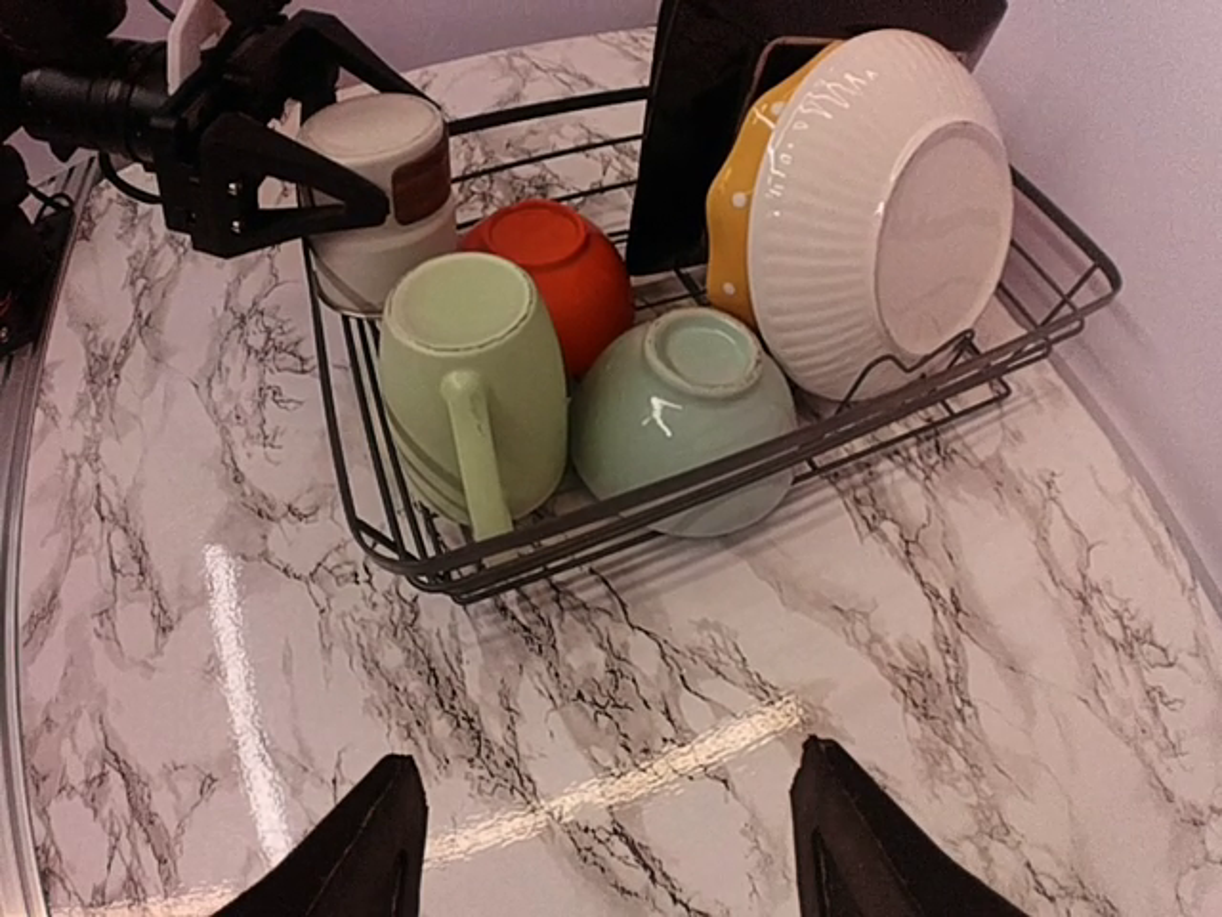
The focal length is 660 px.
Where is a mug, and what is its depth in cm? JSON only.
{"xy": [468, 358], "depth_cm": 22.3}
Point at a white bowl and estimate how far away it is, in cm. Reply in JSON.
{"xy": [884, 191], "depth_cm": 24.5}
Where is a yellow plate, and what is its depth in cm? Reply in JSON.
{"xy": [728, 205], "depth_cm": 27.7}
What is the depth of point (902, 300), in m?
0.279
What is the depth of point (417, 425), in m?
0.241
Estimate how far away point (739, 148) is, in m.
0.267
